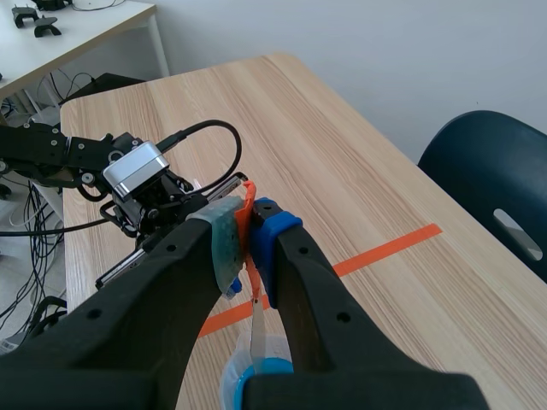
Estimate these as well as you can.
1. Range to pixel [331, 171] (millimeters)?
about 604mm
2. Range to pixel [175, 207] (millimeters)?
about 287mm
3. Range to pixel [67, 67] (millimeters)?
about 1383mm
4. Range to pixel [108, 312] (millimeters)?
about 64mm
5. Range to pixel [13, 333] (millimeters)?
about 1202mm
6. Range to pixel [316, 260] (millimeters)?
about 87mm
